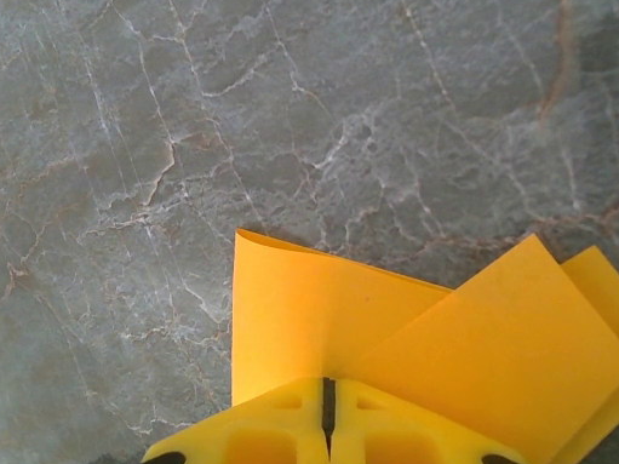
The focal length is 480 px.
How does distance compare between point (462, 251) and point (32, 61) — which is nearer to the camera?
point (462, 251)

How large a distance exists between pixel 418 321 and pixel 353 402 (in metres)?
0.017

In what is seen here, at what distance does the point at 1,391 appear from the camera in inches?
8.21

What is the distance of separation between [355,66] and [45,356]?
0.519 ft

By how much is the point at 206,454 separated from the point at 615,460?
0.057 m

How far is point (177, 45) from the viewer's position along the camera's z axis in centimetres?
9.8

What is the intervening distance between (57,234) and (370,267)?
108 millimetres

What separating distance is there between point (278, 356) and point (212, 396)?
31mm

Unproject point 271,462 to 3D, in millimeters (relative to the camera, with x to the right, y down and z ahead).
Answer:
(-6, 35, 72)

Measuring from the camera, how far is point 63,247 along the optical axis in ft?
0.479

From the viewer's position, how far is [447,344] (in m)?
0.075

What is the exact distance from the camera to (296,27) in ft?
0.262

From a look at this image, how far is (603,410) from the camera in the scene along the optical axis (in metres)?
0.064

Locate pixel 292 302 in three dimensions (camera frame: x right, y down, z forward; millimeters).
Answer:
(-3, 14, 93)

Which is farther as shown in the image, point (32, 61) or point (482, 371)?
point (32, 61)

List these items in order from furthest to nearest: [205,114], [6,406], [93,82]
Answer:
[6,406] > [93,82] > [205,114]

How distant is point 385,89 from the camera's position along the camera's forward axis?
0.073 m

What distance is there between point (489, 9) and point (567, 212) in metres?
0.029

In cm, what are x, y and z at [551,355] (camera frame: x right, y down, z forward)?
(3.5, 1.8, 6.6)

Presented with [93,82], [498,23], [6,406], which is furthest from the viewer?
[6,406]

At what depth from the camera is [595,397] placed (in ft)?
0.209

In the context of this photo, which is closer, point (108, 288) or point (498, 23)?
point (498, 23)

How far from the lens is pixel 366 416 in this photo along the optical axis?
0.241 feet
